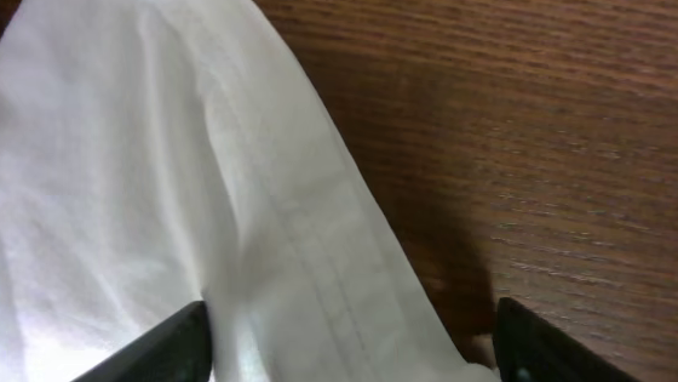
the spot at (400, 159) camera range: 9.9 cm
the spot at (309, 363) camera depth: 9.9 cm
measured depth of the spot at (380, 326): 9.9 cm
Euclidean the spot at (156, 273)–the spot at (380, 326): 5.9 cm
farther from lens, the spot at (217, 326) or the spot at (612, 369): the spot at (217, 326)
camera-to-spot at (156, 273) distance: 10.3 cm
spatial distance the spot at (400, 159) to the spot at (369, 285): 3.3 cm
